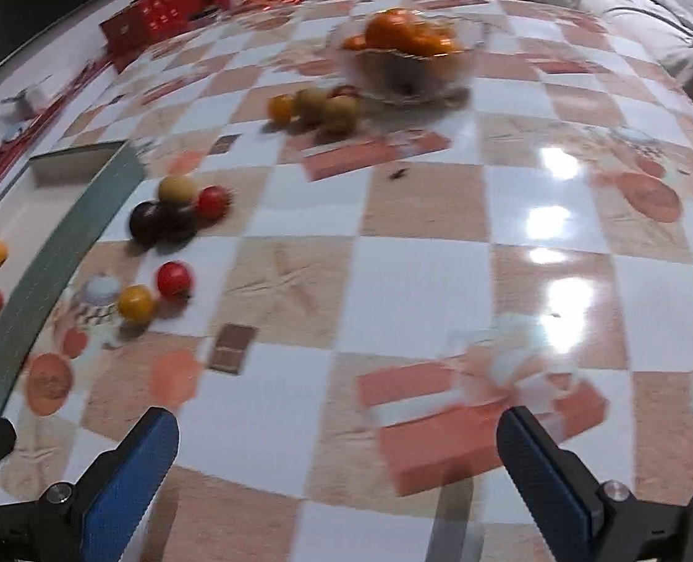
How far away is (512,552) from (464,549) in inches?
0.72

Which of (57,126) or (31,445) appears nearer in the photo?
(31,445)

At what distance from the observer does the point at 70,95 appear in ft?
4.945

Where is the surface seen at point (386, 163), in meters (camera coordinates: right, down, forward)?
(0.024, -0.071, 0.223)

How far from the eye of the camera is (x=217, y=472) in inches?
5.36

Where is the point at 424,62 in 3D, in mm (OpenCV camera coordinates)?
(50, -141, 211)

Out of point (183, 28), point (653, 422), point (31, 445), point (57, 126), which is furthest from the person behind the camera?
point (183, 28)

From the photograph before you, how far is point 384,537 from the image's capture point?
114 millimetres

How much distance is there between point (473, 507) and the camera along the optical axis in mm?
114

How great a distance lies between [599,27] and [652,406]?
0.497 meters

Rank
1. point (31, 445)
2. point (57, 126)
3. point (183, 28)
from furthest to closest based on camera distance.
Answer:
point (183, 28) > point (57, 126) > point (31, 445)

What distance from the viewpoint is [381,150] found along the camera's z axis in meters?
0.231

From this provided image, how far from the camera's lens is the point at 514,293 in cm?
16.0

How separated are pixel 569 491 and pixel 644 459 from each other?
0.089 m

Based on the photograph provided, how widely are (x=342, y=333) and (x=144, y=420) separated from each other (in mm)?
91

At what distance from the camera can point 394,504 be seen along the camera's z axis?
0.120 metres

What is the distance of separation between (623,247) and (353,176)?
0.160m

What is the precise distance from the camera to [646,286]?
0.148 m

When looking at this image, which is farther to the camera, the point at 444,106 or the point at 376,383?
the point at 444,106

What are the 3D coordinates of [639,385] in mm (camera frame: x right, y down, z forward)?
(128, 43, 124)

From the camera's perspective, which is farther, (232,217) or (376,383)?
(232,217)

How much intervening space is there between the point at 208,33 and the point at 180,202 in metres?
0.453

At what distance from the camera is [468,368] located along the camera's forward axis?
0.475 ft
